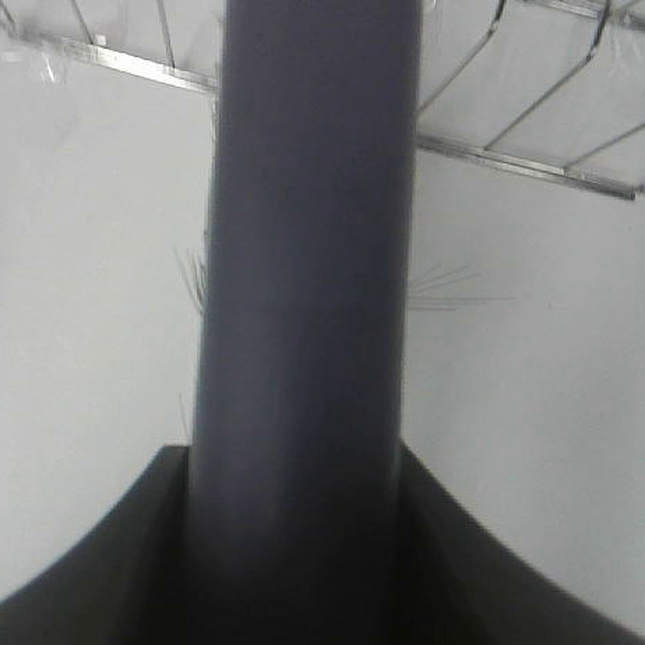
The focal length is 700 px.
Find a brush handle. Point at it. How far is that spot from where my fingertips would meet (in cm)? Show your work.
Where the fingertips would meet: pixel (277, 492), depth ≈ 12.0 cm
Brush handle: pixel (305, 279), depth ≈ 9.2 cm
Ahead = object depth - fingertip depth = 9.2 - 12.0 = -2.8 cm
Right of the fingertips ≈ 0.4 cm
Down from the fingertips ≈ -3.5 cm
Distance = √(ahead² + right² + down²) = √((-2.8)² + 0.4² + (-3.5)²) = 4.5 cm
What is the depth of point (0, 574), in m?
0.311
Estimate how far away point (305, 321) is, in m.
0.091
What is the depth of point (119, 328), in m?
0.319
